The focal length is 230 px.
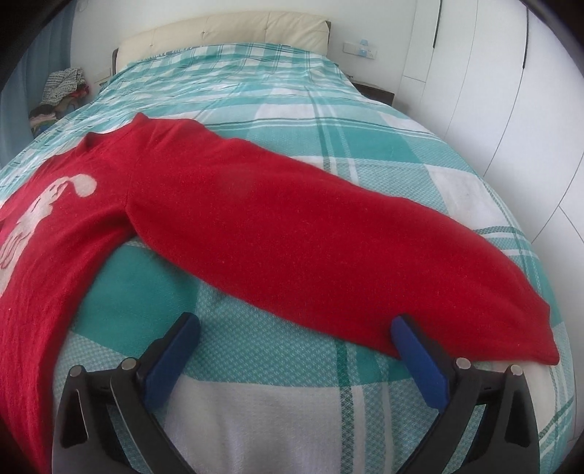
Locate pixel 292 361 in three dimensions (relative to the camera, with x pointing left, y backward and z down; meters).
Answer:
(0.001, -0.083, 0.045)

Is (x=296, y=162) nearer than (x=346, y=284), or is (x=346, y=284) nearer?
(x=346, y=284)

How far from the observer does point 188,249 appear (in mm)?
109

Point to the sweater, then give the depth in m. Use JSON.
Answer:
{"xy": [310, 233], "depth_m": 0.114}

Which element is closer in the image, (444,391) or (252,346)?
(444,391)

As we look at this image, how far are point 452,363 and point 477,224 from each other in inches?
5.53

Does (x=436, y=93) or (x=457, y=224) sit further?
(x=436, y=93)

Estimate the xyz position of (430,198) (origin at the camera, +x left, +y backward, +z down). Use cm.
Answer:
(-10.7, -15.0, -4.1)

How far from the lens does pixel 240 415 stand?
0.065 metres

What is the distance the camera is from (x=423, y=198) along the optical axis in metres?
0.150

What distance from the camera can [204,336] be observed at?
8.7cm

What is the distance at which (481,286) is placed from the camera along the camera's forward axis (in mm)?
99

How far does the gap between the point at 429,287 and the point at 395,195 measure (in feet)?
0.262

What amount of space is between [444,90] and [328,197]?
1430 millimetres

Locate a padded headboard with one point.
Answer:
(226, 32)

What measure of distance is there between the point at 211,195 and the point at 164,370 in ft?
0.339

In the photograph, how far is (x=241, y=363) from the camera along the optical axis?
8.0 centimetres

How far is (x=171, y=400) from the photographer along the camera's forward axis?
0.064m

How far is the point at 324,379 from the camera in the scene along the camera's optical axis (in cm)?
7.8
